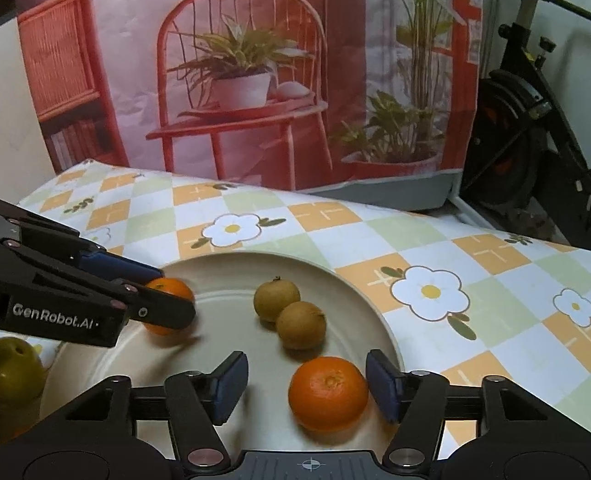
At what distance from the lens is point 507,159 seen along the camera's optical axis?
942 millimetres

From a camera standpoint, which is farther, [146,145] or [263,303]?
[146,145]

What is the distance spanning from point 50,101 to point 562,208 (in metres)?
1.40

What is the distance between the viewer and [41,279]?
0.341 feet

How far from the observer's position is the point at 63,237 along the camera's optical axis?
0.546 ft

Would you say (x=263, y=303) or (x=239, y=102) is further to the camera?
(x=239, y=102)

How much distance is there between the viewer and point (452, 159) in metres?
1.03

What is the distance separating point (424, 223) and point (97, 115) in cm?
76.3

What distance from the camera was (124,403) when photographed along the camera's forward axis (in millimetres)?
69

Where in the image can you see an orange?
(168, 290)

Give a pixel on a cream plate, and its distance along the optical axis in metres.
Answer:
(368,304), 0.180 metres

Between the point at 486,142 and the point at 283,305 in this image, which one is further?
the point at 486,142

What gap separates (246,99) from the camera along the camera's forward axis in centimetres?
78.3

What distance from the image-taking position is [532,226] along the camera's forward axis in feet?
3.33

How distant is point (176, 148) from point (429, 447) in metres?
0.86

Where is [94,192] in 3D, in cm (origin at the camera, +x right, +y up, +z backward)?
(-28.5, 7.5, -42.6)

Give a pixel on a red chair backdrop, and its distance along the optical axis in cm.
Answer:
[249,71], 74.4 cm

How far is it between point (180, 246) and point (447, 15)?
949 mm

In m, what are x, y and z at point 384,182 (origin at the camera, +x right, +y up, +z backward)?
(0.272, 0.180, -1.023)

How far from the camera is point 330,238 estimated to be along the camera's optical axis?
285mm
